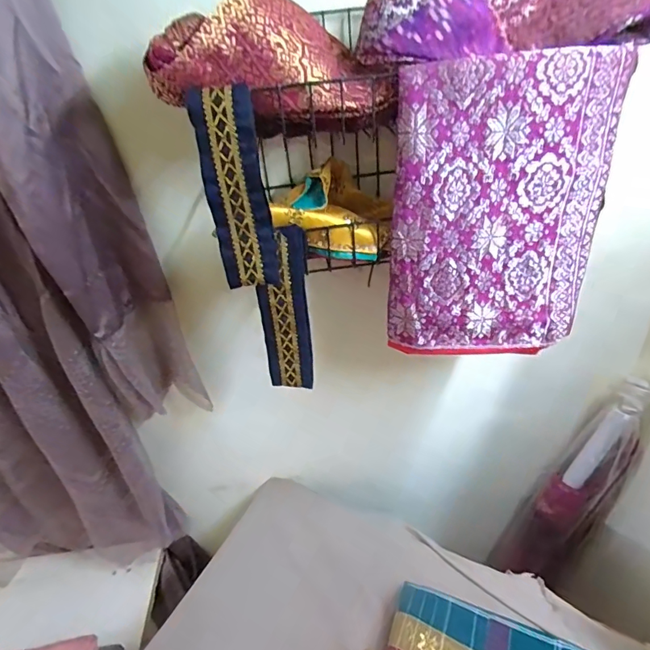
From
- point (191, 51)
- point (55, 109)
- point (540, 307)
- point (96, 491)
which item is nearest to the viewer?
point (191, 51)

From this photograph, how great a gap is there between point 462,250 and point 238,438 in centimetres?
50.1

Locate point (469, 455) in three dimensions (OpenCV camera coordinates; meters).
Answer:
(0.300, 0.271, 0.903)

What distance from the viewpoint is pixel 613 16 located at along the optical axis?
0.367 meters

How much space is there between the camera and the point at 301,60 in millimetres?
368

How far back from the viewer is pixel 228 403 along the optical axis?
0.696 meters

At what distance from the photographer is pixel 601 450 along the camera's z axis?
0.731m

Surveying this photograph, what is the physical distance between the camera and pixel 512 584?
1.951ft

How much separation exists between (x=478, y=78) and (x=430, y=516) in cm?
85.1

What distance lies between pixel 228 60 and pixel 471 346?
1.230 ft

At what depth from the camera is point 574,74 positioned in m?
0.378

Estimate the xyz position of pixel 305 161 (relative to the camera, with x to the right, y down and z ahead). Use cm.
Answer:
(-2.2, -18.8, 50.0)

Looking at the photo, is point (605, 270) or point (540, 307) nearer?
point (540, 307)

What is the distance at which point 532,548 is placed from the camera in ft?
2.858

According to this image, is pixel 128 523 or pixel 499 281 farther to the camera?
pixel 128 523

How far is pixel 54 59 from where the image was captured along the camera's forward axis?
1.292ft

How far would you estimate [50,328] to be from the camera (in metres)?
0.501

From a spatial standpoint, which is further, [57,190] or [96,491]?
[96,491]

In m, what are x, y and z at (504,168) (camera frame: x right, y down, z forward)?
(0.170, -0.148, 0.410)

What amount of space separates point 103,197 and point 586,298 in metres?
0.729

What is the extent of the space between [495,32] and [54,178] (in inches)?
16.93

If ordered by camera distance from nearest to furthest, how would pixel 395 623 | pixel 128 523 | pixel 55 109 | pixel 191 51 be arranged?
1. pixel 191 51
2. pixel 55 109
3. pixel 395 623
4. pixel 128 523

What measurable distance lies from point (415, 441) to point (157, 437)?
0.511 meters
